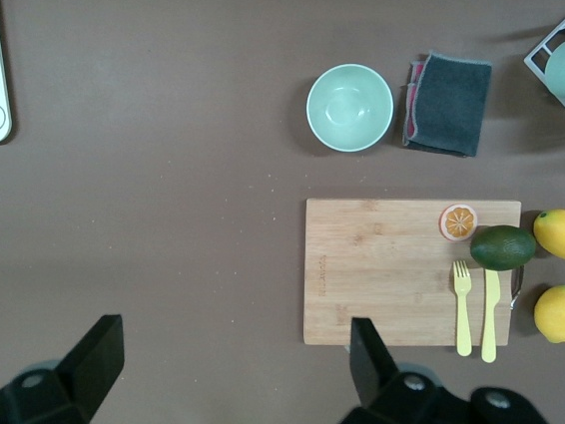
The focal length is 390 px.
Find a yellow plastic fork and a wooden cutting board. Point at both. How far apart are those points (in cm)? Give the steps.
Yellow plastic fork: at (459, 266), depth ≈ 59.2 cm
Wooden cutting board: at (379, 256), depth ≈ 59.9 cm
Gap across the image ≈ 12.3 cm
Depth gap = 59.9 - 59.2 = 0.7 cm
Straight-line distance = √(gap across the image² + depth gap²) = √(12.3² + 0.7²) = 12.3 cm
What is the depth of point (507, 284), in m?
0.600
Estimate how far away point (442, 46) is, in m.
0.570
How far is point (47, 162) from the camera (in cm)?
60.9
